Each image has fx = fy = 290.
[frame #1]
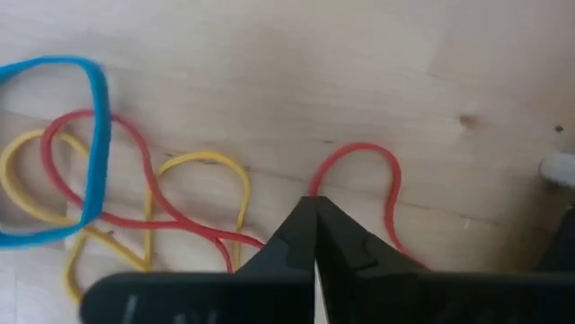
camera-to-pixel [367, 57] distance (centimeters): 9.4
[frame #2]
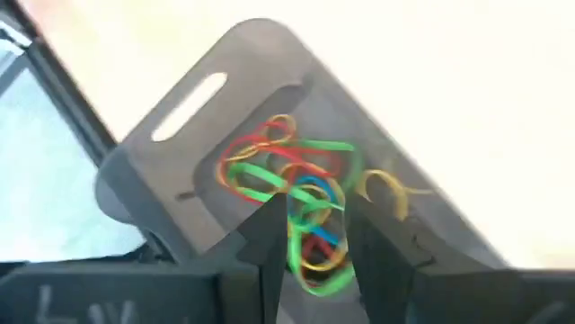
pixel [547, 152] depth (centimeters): 17.7
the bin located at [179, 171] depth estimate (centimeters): 22.1
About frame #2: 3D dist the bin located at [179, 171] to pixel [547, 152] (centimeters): 24.5
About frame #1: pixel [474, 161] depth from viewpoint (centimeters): 10.8
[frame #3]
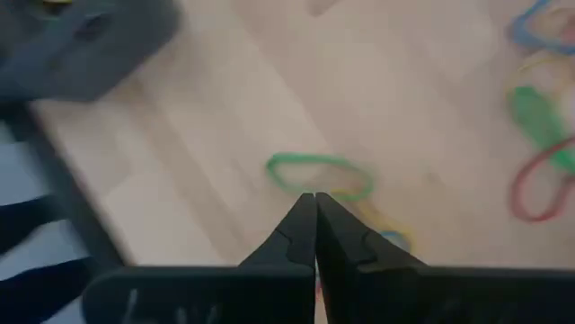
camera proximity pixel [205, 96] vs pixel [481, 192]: pixel [481, 192]
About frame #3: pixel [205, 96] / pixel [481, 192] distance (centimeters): 21.3
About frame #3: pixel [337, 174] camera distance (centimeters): 21.4
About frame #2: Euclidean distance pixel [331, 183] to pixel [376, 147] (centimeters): 3.9
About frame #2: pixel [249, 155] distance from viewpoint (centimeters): 20.9
